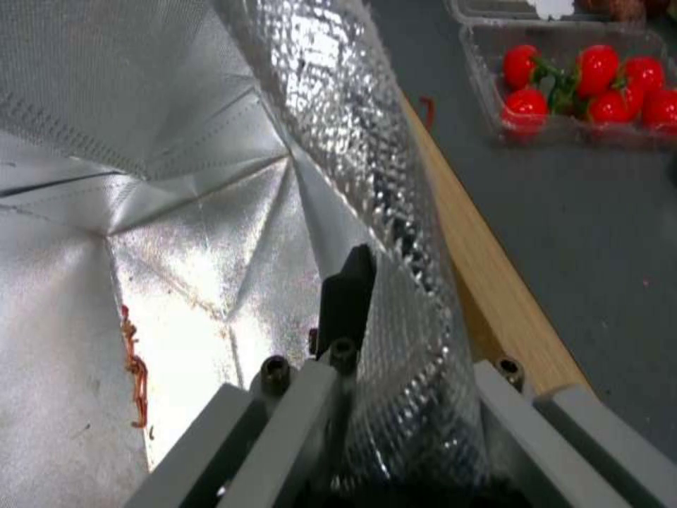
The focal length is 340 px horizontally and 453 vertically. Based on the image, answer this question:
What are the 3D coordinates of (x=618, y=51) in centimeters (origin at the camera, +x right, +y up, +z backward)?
(26.3, 14.5, -31.9)

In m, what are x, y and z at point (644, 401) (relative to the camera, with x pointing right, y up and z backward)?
(0.175, -0.063, -0.194)

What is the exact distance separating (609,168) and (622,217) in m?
0.04

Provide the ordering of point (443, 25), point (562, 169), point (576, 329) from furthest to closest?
point (443, 25) > point (562, 169) > point (576, 329)

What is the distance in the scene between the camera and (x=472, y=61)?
277 mm

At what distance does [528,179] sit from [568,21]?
0.537ft

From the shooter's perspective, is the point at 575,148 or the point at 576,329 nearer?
the point at 576,329

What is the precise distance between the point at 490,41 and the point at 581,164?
10.8 cm

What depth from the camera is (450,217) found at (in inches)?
9.18

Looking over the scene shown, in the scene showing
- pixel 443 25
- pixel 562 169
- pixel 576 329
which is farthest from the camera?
pixel 443 25

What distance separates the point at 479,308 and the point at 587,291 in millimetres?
78

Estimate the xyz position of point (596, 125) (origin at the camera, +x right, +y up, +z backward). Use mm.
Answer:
(195, 74, -256)

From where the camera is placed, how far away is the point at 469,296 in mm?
208

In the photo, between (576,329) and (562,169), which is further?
(562,169)

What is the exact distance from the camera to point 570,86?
254 millimetres

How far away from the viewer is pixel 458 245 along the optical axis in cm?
22.4

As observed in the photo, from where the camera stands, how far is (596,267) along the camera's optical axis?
0.23 m

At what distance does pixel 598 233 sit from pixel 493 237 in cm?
8.2

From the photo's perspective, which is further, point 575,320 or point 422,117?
point 422,117

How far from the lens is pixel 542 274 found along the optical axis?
8.76 inches

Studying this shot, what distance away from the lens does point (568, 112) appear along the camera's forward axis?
0.868ft

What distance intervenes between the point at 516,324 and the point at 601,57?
0.17m

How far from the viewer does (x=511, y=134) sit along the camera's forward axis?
0.26 meters
